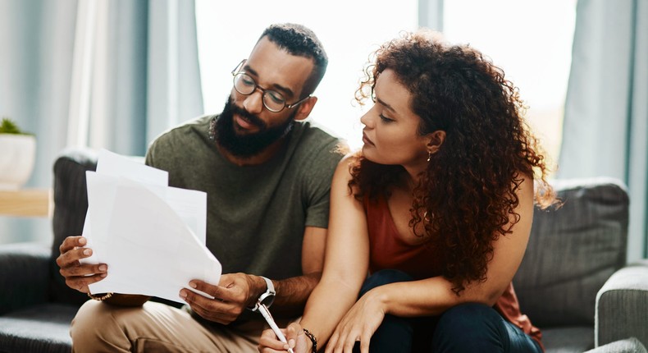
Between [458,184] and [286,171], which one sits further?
[286,171]

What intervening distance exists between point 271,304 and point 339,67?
4.43 feet

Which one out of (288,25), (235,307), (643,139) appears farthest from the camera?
(643,139)

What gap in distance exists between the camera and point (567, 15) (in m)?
2.30

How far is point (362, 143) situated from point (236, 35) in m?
1.31

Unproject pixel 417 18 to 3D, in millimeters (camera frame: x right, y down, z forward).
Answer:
(366, -616, 2424)

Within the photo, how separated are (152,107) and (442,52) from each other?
60.6 inches

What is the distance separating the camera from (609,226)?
1.82m

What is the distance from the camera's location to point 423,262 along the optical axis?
150 cm

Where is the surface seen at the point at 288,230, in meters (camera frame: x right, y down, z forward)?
(-0.09, 0.14, 1.64)

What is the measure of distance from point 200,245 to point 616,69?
170cm

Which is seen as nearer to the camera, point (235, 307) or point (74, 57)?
point (235, 307)

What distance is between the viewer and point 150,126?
257 centimetres

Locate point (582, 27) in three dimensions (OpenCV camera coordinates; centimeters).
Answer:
(92, -53, 221)

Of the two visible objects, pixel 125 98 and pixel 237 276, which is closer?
pixel 237 276

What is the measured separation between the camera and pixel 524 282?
1833 millimetres

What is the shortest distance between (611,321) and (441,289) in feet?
1.35

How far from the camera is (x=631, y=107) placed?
217 cm

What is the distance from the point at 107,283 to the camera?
113 cm

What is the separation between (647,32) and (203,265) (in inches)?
70.2

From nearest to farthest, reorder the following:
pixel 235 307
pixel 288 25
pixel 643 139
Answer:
pixel 235 307 < pixel 288 25 < pixel 643 139

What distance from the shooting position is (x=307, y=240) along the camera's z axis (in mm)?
1583

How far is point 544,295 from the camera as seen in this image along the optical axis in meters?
1.82
